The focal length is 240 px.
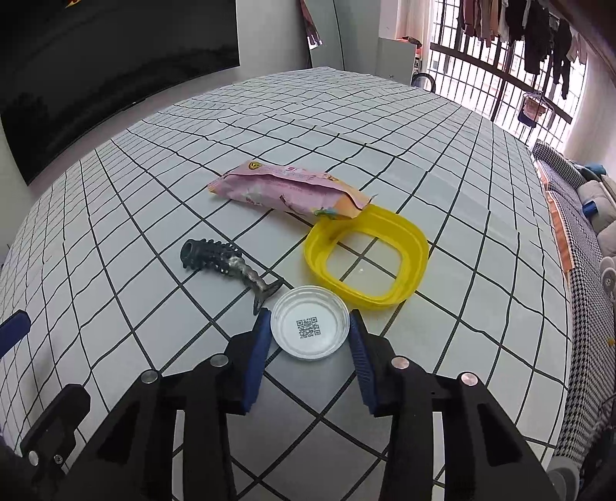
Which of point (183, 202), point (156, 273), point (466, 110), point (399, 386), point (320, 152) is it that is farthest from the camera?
point (466, 110)

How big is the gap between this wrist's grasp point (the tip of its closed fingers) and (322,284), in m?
0.026

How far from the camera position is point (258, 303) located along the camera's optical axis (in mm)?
130

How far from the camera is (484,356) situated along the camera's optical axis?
0.356 ft

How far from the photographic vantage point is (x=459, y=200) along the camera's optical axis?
195mm

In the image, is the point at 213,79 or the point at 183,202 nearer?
the point at 183,202

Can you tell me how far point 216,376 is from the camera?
0.226 feet

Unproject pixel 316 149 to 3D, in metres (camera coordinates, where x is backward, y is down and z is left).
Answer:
(-0.241, -0.124, -0.008)

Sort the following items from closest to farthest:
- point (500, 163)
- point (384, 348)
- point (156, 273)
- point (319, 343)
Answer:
point (384, 348) < point (319, 343) < point (156, 273) < point (500, 163)

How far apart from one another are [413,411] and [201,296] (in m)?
0.129

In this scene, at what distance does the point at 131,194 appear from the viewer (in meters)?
0.203

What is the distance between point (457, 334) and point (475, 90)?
152.72 inches

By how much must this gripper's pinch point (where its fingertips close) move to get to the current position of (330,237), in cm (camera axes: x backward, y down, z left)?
(-2.7, -5.2, -1.3)

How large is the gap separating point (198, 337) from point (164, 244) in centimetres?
8.6

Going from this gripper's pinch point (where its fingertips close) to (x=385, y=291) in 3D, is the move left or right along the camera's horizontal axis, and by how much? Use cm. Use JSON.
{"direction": "right", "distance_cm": 4.5}

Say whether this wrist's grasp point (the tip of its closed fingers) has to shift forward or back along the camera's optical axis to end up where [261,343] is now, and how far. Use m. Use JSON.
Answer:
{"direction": "back", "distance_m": 0.031}

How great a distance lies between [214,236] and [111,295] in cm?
9.8

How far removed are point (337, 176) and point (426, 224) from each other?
0.092 metres

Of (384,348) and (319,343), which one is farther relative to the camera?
(319,343)

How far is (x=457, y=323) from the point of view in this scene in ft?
0.406

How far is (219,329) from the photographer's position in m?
0.123

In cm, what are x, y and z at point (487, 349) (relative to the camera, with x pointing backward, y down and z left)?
(-11.1, 5.6, -11.3)

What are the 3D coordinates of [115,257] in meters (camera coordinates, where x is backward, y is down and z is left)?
(-0.152, -0.004, 0.165)

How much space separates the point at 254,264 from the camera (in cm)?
15.0

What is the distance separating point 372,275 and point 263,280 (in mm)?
67

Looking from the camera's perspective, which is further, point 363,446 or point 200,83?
point 200,83

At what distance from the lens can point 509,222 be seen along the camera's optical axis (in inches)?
7.17
